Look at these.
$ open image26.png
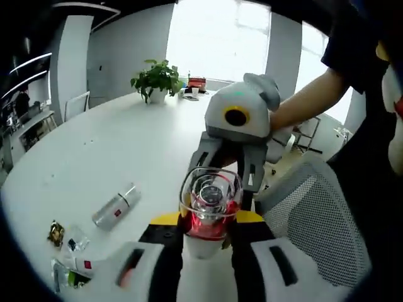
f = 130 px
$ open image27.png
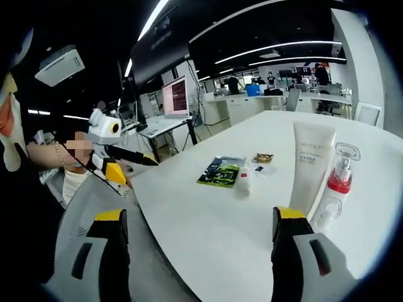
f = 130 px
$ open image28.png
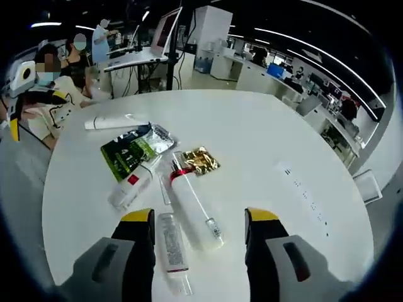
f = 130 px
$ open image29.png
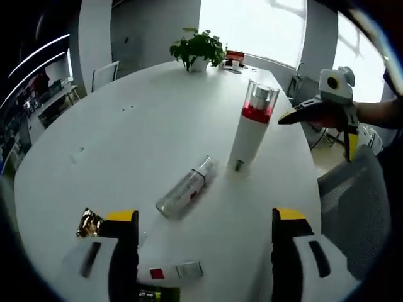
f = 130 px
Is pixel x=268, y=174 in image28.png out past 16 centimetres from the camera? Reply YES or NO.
YES
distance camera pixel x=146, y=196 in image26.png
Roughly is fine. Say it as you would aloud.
twenty-six centimetres
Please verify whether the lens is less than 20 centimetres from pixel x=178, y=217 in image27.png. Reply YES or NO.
NO
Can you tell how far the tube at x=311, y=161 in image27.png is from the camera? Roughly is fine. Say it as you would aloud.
thirteen centimetres
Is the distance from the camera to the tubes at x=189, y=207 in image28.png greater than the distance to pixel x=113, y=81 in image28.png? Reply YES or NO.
NO
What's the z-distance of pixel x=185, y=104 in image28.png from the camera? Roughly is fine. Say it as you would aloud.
forty-four centimetres
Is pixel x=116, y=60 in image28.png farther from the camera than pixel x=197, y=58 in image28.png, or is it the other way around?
pixel x=197, y=58 in image28.png
